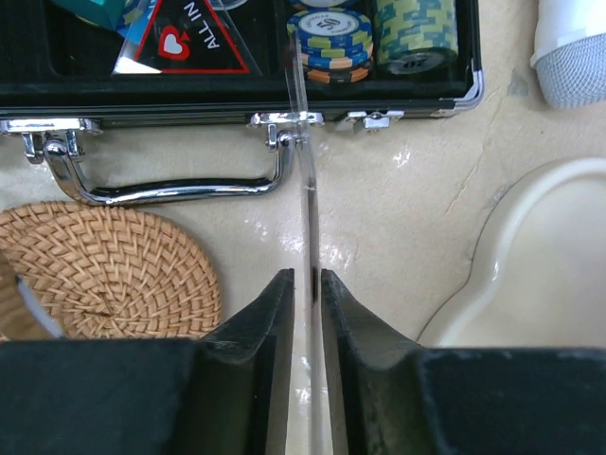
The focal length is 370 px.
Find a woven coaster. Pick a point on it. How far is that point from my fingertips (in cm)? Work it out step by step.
Where the fingertips would meet: pixel (306, 278), depth ≈ 14.9 cm
Woven coaster: pixel (115, 272), depth ≈ 17.1 cm
Forward = object depth - fingertip depth = 17.1 - 14.9 = 2.2 cm
Right of the fingertips ≈ -8.9 cm
Down from the fingertips ≈ 0.0 cm
Straight-line distance = sqrt(forward^2 + right^2 + down^2) = sqrt(2.2^2 + (-8.9)^2 + 0.0^2) = 9.2 cm
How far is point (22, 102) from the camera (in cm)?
13.7
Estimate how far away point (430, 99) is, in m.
0.178
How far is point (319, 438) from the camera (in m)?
0.213
